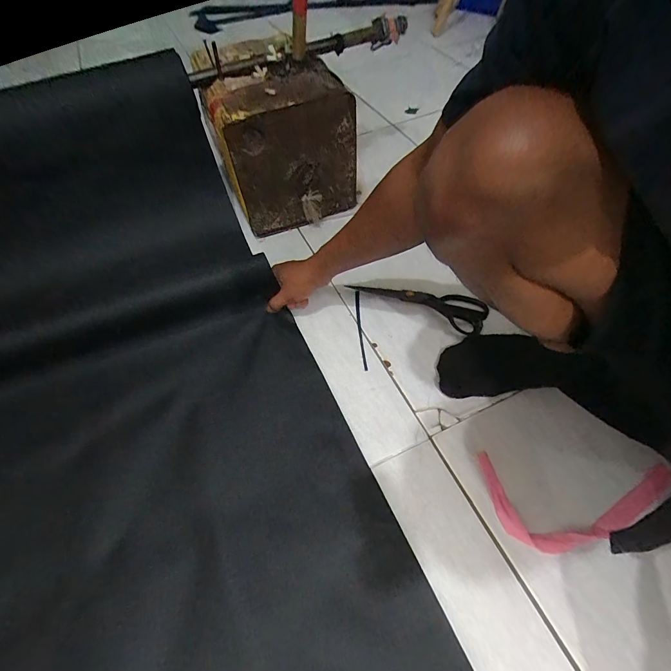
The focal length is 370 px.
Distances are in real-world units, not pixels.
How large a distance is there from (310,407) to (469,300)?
1.076 ft

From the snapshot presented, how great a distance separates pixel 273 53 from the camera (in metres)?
0.673

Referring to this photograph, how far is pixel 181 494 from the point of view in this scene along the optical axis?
1.547 feet

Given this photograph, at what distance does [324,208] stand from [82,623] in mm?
750

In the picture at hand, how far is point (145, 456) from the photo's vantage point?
1.650ft

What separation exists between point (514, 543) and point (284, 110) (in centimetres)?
70.5

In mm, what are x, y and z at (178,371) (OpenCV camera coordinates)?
(-247, 57, 577)

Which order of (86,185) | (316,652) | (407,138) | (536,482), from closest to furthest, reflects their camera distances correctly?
(316,652), (536,482), (86,185), (407,138)

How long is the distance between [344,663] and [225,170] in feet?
2.319

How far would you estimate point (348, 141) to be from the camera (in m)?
0.697

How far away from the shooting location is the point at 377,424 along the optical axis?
0.529 meters

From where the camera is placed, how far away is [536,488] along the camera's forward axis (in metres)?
0.468

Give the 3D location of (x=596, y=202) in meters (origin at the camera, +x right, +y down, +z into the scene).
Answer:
(0.165, -0.084, 0.231)

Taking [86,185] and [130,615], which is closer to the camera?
[130,615]

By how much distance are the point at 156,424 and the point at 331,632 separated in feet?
1.138

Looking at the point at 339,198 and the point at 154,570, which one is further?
the point at 339,198

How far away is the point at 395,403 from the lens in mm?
548

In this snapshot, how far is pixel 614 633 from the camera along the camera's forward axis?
1.270 feet

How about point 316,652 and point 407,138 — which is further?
point 407,138

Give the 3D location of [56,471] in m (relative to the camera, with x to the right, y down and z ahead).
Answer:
(-0.383, 0.187, 0.504)

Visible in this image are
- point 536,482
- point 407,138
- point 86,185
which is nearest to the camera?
point 536,482

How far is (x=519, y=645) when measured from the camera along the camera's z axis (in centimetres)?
38.9

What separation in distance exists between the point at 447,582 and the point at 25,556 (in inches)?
19.62
